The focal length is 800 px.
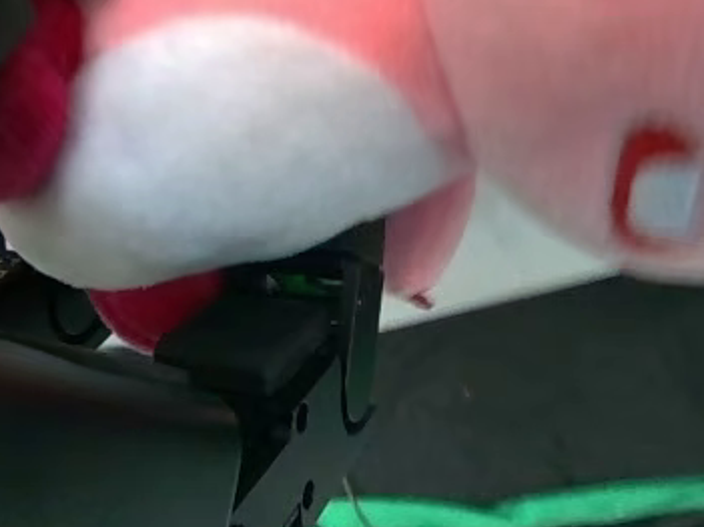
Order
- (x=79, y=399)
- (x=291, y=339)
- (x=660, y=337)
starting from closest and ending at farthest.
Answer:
1. (x=79, y=399)
2. (x=291, y=339)
3. (x=660, y=337)

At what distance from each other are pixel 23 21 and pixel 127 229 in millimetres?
27

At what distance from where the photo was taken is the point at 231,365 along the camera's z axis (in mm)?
102

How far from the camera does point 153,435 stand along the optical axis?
78mm

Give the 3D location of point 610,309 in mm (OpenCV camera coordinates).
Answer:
(198, 34, 642)

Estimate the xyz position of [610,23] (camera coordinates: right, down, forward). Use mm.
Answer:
(25, -23, 78)

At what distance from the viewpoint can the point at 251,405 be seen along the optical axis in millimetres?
106

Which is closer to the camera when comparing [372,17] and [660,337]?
[372,17]

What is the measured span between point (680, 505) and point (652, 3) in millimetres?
649

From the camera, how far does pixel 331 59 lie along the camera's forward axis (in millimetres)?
83

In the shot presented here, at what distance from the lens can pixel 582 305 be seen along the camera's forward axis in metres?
0.650

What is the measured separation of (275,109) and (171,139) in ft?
0.038

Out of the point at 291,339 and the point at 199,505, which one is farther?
the point at 291,339

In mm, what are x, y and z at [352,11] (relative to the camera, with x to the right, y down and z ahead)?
(0, -26, 81)

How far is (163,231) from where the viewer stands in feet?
0.298

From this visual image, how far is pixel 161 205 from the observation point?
8.8 cm

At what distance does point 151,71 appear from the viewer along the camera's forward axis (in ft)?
0.263

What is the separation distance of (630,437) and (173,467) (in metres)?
0.600

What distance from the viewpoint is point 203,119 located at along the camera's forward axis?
83mm

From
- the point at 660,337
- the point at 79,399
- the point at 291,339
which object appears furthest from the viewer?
the point at 660,337
